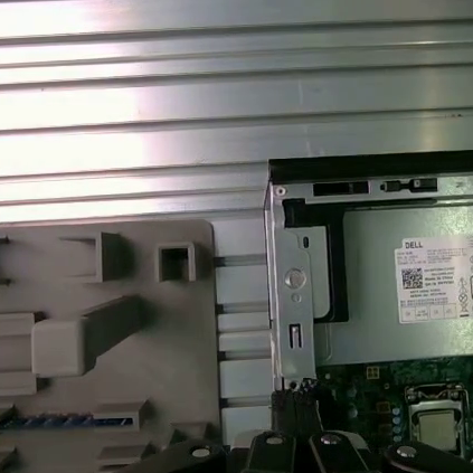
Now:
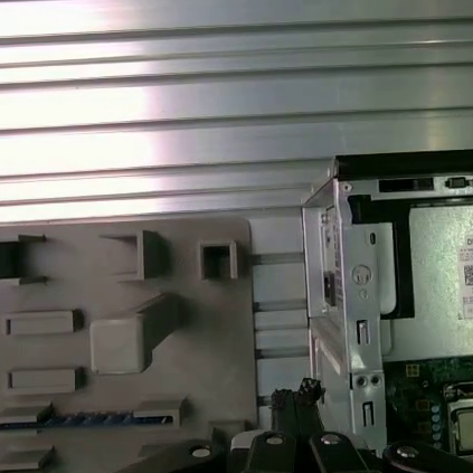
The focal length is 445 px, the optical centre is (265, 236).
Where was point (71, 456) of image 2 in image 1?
[32, 458]
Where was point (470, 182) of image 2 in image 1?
[405, 186]
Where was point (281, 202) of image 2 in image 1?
[244, 205]
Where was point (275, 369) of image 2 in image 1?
[239, 371]
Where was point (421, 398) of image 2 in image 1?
[381, 400]
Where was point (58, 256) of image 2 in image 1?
[22, 258]
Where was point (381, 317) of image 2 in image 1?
[315, 321]
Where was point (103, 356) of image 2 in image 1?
[43, 359]
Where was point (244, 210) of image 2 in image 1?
[209, 212]
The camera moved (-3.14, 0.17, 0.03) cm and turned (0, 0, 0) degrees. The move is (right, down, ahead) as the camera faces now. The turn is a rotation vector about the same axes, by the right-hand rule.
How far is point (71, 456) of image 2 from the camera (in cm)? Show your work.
Match in image 1: (32, 458)
Lens distortion: small
With the camera's turn undone = (32, 458) rotated by (0, 0, 0) degrees = (32, 458)
Shift in x = 32 − 71 = -39 px
Pixels from centre = 32 − 265 = -233 px
Depth = (focal length × move right − pixels from centre × move ahead) / shift = (445 × (-3.14) − (-233) × 0.03) / (-39) = (-1397.3 − (-6.99)) / (-39) = -1390.31 / (-39) = 35.6 cm
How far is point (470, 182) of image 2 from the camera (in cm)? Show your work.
Match in image 1: (405, 186)
Lens distortion: small
With the camera's turn undone = (405, 186) rotated by (0, 0, 0) degrees = (405, 186)
Shift in x = 405 − 470 = -65 px
Pixels from centre = 405 − 265 = 140 px
Depth = (focal length × move right − pixels from centre × move ahead) / shift = (445 × (-3.14) − 140 × 0.03) / (-65) = (-1397.3 − 4.2) / (-65) = -1401.5 / (-65) = 21.6 cm
